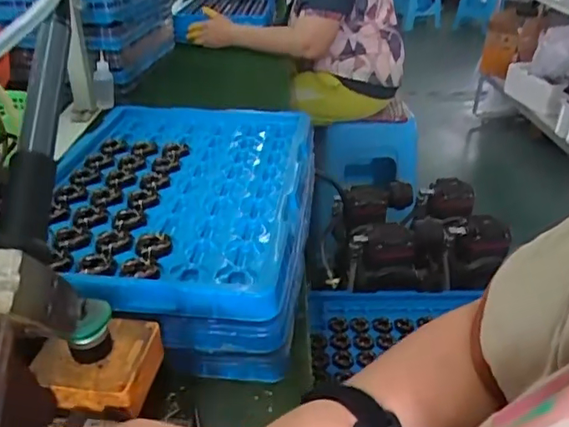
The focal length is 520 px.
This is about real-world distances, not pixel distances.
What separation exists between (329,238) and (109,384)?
2.749ft

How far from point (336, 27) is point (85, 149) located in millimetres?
976

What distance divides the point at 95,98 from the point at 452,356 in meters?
0.844

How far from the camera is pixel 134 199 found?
520mm

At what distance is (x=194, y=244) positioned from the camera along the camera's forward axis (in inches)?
18.39

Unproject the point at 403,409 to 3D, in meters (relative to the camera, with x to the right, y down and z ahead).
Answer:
(0.074, 0.121, 0.326)

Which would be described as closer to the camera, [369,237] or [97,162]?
[97,162]

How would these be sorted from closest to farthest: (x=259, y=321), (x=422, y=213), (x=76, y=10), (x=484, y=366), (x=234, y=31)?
(x=484, y=366), (x=259, y=321), (x=76, y=10), (x=422, y=213), (x=234, y=31)

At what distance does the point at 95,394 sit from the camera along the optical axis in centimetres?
34.7

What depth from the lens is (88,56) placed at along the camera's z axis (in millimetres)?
930

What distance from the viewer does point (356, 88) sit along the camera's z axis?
1.458 m

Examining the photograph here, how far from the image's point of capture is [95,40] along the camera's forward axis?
0.925m

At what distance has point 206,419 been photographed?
396 mm

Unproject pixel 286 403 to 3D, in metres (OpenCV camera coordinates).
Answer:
(0.002, 0.150, 0.415)

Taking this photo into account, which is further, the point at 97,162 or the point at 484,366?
the point at 97,162

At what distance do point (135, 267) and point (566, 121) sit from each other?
2026 millimetres

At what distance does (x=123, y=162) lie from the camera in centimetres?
59.2

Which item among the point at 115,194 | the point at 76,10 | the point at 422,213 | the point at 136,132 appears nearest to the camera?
the point at 115,194

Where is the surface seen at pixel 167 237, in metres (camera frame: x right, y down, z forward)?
(-0.104, 0.021, 0.466)

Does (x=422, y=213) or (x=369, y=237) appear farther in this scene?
(x=422, y=213)

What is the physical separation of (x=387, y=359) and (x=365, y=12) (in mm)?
1329

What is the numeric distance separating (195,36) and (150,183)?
0.921m

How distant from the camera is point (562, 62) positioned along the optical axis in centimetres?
238.9
